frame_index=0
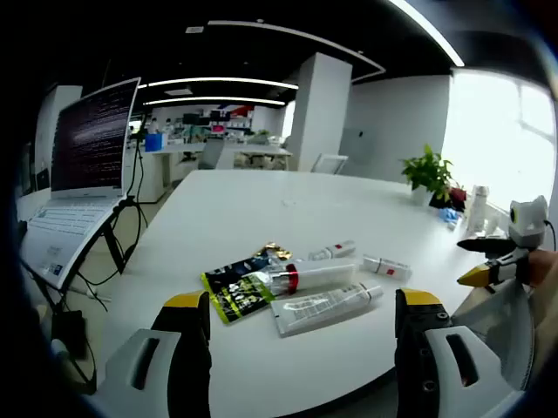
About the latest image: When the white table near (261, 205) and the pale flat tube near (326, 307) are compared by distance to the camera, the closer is the pale flat tube.
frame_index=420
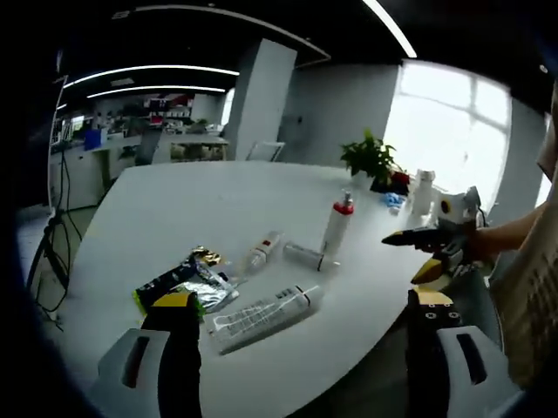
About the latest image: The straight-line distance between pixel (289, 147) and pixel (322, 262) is 3.4 meters.
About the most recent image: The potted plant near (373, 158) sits 1.0 meters from the camera.
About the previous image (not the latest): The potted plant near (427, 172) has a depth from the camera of 0.9 meters.
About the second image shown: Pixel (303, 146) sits 3.2 meters from the camera.
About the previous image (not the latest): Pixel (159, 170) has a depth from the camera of 2.0 meters.
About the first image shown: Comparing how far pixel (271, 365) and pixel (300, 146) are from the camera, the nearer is pixel (271, 365).
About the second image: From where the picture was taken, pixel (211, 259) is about 0.3 meters away.
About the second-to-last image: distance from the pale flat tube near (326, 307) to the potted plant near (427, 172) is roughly 1.1 meters
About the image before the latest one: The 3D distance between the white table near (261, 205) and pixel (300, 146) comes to 2.4 meters.
